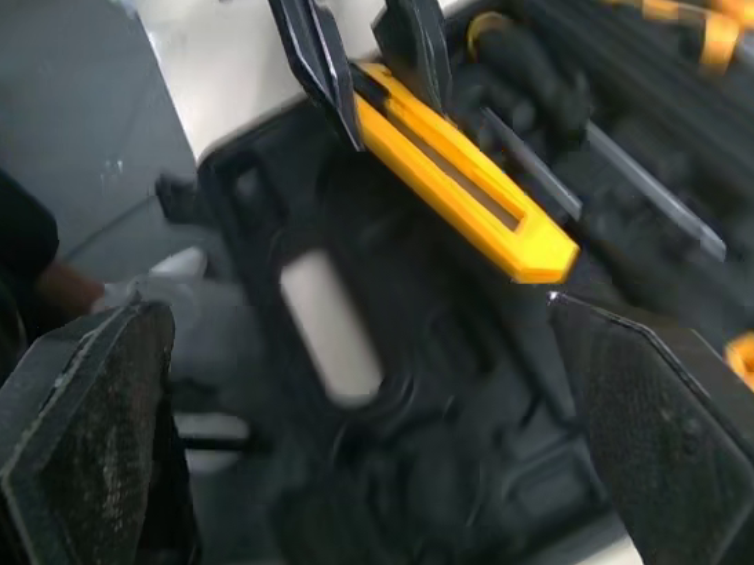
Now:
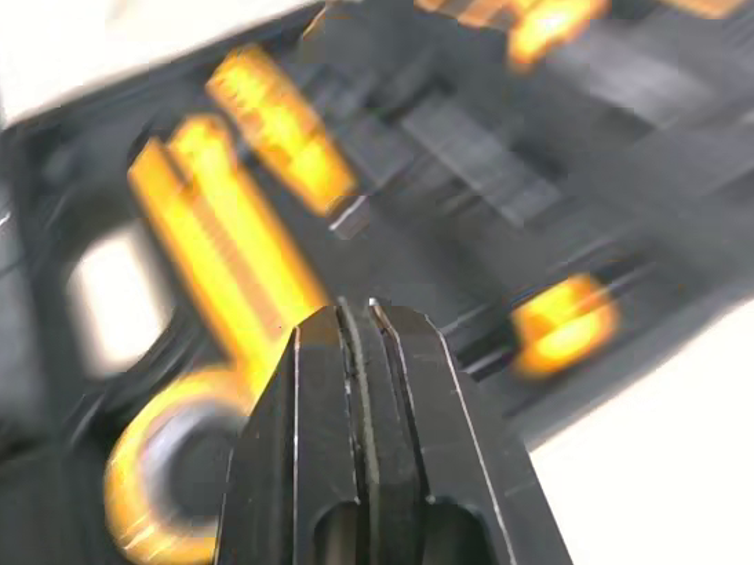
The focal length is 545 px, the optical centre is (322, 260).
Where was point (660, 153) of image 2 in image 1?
out of view
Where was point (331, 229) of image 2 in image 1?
hidden
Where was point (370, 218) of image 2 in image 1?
hidden
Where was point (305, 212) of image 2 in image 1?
hidden
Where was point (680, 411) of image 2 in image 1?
out of view
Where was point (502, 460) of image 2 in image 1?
on the gripper
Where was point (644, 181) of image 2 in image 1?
out of view
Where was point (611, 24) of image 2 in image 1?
out of view
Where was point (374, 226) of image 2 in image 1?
hidden
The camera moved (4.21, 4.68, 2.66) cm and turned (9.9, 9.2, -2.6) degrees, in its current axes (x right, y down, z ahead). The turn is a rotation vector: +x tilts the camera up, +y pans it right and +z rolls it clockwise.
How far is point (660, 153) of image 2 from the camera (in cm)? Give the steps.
Same point in image 1: out of view, so can't triangulate
Estimated depth ≈ 18.7 cm
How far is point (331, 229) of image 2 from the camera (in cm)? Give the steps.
Same point in image 1: hidden, so can't triangulate
Estimated depth ≈ 19.6 cm
